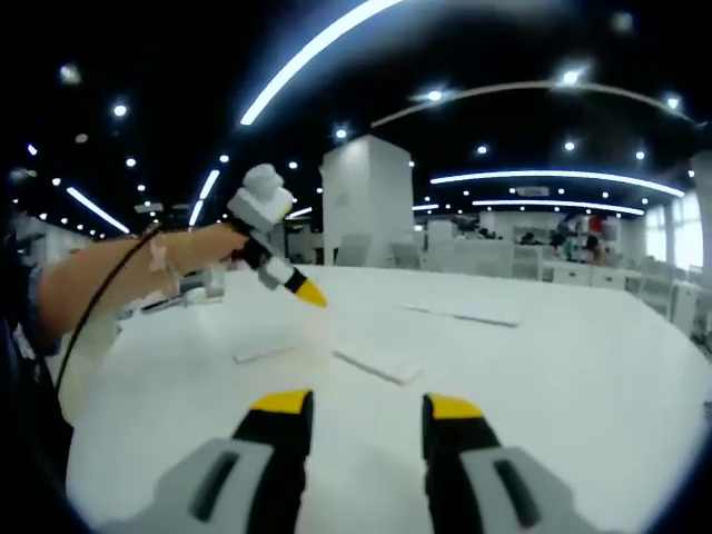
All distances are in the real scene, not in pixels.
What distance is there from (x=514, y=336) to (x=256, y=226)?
39.9 cm

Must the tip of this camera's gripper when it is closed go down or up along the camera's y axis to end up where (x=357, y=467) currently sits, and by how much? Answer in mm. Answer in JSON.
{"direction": "down", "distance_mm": 60}

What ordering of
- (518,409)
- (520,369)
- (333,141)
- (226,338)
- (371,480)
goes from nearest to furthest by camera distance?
(371,480) → (518,409) → (520,369) → (226,338) → (333,141)

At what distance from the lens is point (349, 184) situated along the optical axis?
3.288 metres

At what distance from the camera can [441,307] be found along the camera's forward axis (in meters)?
0.481

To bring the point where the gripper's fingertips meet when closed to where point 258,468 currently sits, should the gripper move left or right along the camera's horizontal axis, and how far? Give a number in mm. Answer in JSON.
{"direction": "left", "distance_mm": 43}

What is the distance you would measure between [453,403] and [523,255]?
87.75 inches

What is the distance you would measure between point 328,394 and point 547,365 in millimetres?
249

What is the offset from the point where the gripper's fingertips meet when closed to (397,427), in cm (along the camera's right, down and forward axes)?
(1.5, 5.4, 2.5)

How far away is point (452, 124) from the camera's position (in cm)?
284.5

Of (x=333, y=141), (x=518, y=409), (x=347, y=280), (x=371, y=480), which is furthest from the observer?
(x=333, y=141)

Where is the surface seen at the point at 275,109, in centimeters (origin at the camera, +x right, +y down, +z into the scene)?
(-117.7, -233.3, 230.5)

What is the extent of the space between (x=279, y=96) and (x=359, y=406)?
323.9cm

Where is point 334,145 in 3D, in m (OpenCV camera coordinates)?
(-0.495, -2.350, 3.425)

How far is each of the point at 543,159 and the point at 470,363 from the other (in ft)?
17.566

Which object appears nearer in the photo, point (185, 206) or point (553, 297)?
point (553, 297)

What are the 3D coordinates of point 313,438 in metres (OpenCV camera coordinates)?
(-0.037, 0.112, 0.140)

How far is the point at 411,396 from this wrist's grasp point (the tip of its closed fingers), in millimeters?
86

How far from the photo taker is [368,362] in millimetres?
260

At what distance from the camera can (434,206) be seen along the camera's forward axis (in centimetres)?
568.5

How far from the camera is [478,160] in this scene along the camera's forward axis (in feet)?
12.908

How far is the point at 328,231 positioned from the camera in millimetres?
3749

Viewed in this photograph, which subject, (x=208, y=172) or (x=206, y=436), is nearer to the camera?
(x=206, y=436)

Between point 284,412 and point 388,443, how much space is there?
0.094m

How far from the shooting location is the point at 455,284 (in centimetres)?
77.7

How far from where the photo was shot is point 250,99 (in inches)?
76.45
